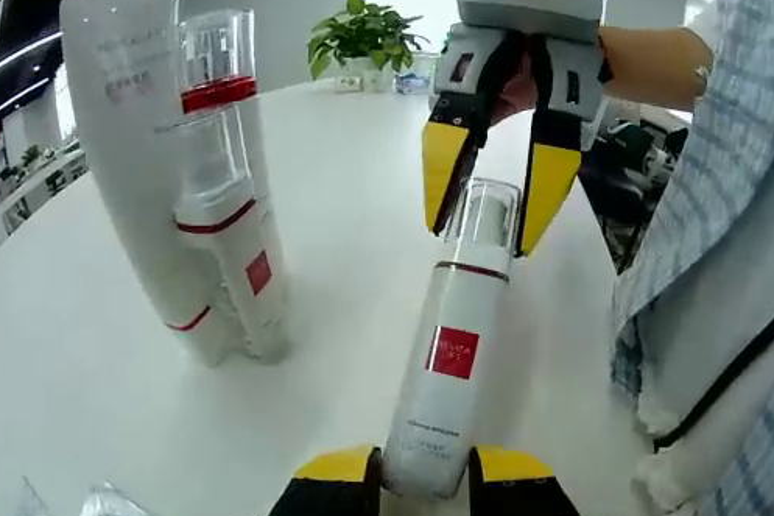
Query: Can the hand, opened 0.045 m, get around the white pump bottle near column 453, row 354? (yes/no)
Result: yes
Query: What depth does the camera see the white pump bottle near column 453, row 354 at? (Unit: m) Reply in plain English.
Result: The estimated depth of the white pump bottle near column 453, row 354 from the camera is 0.102 m.
